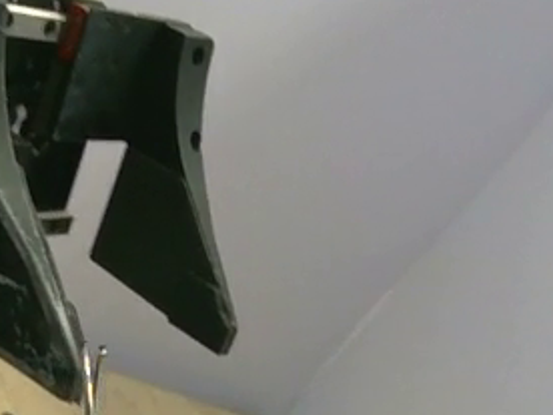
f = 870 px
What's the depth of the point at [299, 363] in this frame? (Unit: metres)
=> 1.085 metres
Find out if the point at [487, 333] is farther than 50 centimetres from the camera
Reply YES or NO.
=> YES
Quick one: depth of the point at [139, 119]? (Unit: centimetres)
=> 33.8 centimetres
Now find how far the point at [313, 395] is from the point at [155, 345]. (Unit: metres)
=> 0.245 metres
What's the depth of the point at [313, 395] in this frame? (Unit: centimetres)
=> 110.4 centimetres
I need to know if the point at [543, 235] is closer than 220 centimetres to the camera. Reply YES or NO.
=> YES
